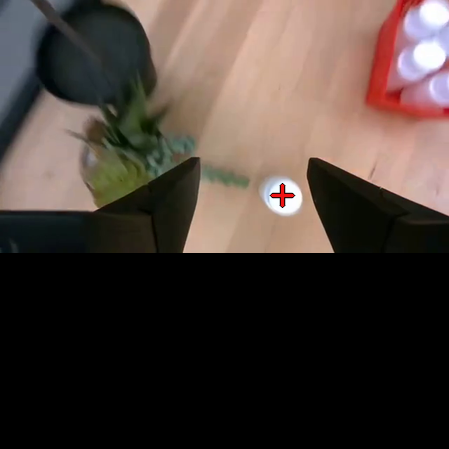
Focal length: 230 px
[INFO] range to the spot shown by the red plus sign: 24.5 cm
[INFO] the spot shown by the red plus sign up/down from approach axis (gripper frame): down 9.6 cm
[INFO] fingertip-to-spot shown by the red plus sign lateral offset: right 4.9 cm
